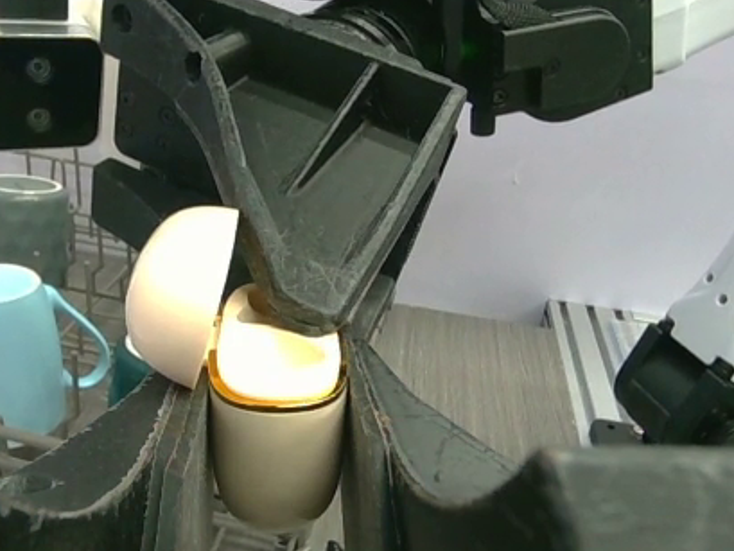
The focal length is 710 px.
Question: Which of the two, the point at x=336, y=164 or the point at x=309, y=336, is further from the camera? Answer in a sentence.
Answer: It's the point at x=336, y=164.

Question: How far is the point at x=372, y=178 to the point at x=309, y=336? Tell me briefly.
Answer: About 5.4 cm, straight-line.

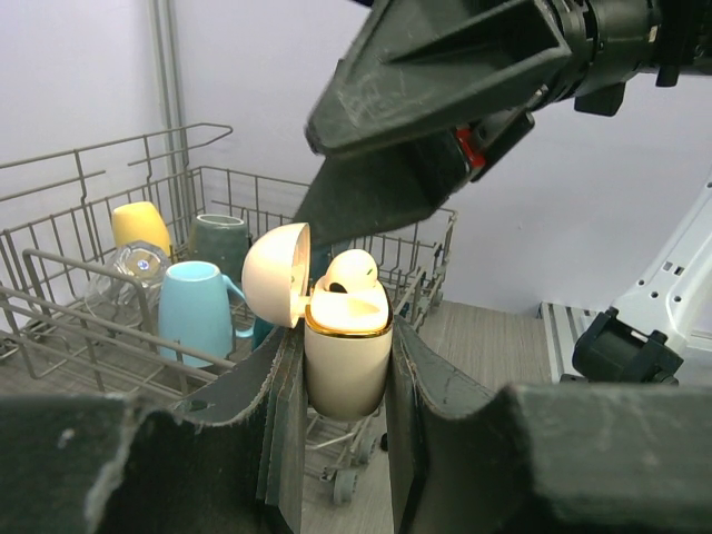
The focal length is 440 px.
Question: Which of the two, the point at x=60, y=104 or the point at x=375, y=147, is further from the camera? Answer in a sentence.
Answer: It's the point at x=60, y=104.

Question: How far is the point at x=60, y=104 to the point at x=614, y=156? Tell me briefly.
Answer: About 81.5 cm, straight-line.

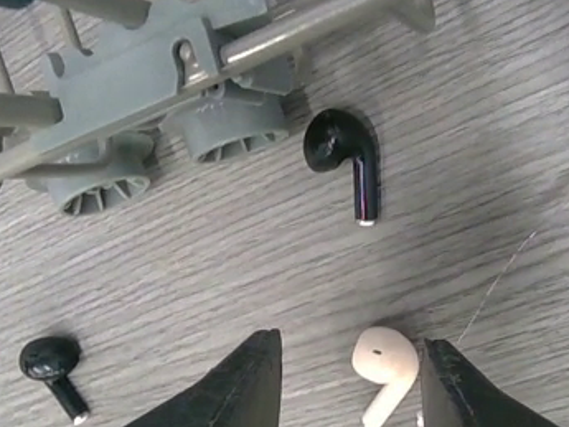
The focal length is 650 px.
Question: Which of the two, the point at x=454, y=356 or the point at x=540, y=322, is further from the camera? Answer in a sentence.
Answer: It's the point at x=540, y=322.

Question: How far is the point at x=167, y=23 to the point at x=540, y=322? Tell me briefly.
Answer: About 11.3 cm, straight-line.

